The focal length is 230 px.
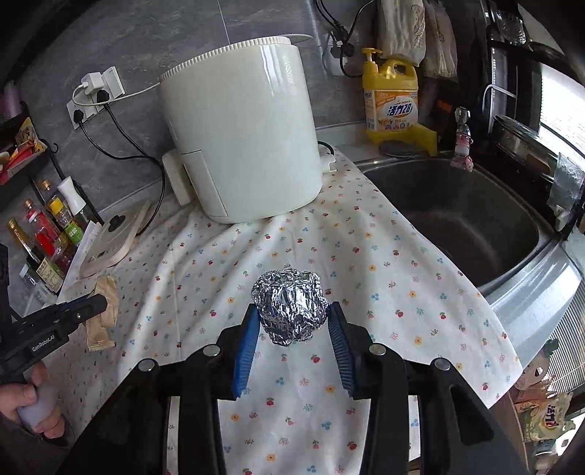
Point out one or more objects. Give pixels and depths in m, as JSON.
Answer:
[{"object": "yellow detergent bottle", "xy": [391, 98], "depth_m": 0.382}, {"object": "steel sink", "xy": [456, 219], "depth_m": 0.434}, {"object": "wrapper", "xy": [111, 299], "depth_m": 0.164}, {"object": "cloth", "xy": [384, 274], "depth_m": 0.214}]

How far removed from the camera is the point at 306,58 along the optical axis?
35.8cm

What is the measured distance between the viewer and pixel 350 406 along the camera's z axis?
0.470 feet

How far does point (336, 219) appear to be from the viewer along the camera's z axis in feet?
0.973

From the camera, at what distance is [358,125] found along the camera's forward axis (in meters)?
0.483

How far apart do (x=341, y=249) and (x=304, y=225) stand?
0.076m

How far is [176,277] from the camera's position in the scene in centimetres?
29.0

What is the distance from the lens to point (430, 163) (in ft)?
1.353

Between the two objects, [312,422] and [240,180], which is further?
[240,180]

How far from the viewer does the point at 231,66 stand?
0.178 meters

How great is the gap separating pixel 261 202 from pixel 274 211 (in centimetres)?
2.5

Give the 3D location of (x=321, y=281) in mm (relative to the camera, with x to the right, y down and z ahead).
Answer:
(32, 34, 243)

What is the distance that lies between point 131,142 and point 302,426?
2.010 feet

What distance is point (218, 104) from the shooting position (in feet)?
0.684

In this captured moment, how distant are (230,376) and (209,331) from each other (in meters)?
0.179

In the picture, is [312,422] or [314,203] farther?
[314,203]

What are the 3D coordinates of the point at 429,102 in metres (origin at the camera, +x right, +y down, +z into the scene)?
(0.365, -0.393, 0.417)

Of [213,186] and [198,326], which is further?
[213,186]
